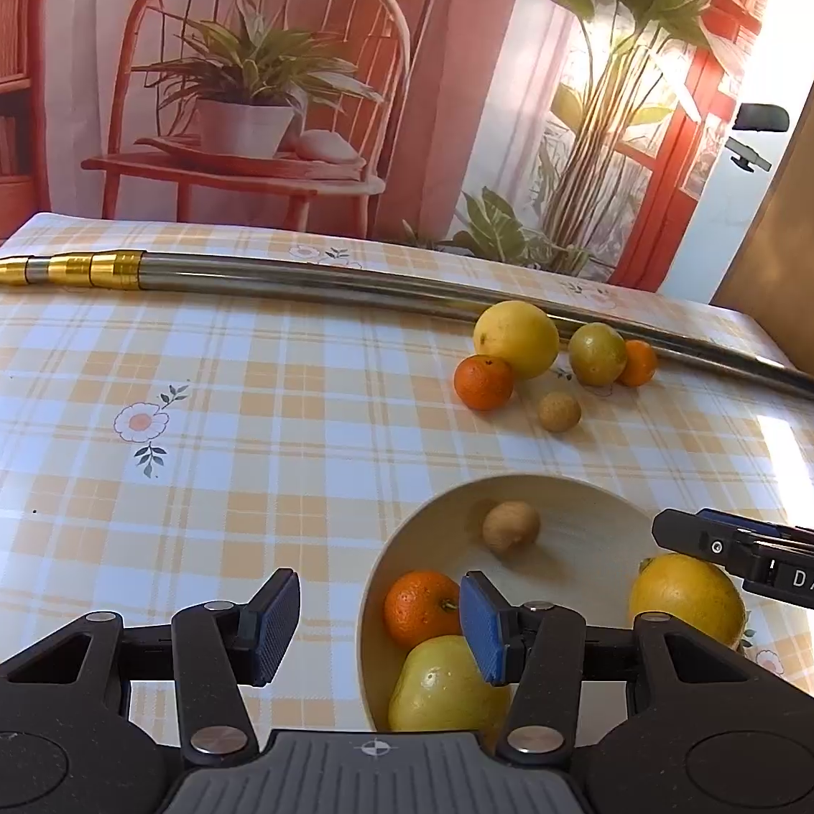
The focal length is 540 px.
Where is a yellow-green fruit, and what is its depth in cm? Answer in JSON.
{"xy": [516, 333], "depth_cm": 33.5}
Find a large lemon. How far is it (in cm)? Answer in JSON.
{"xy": [692, 589], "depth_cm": 20.2}
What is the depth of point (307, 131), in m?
0.67
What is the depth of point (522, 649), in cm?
9.9
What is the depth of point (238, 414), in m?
0.30
